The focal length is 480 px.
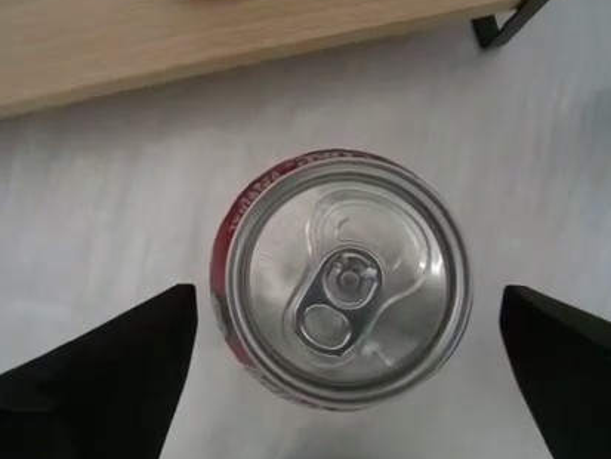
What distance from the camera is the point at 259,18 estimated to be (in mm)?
183

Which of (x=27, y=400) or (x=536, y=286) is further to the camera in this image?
(x=536, y=286)

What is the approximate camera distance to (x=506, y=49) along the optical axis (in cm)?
23.9

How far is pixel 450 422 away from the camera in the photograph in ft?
0.726

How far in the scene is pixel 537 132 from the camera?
0.236 m

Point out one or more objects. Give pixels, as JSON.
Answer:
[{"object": "red Coca-Cola can", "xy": [345, 283]}]

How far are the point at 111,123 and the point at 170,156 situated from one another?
0.032 metres

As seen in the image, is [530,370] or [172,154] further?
[172,154]

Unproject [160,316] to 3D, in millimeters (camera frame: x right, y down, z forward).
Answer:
(-27, 16, 86)

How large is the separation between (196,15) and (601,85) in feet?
0.647

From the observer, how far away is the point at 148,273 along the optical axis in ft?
0.715

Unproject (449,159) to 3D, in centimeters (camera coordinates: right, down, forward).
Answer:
(6.8, -3.4, 23.2)

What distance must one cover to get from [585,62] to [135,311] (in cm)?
24.9

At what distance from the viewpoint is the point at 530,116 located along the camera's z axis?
23.6cm

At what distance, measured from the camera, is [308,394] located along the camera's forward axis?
0.100 metres

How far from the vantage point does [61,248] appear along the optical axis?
21.6cm

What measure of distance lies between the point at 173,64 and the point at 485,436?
210 mm

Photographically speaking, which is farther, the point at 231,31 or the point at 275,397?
the point at 275,397
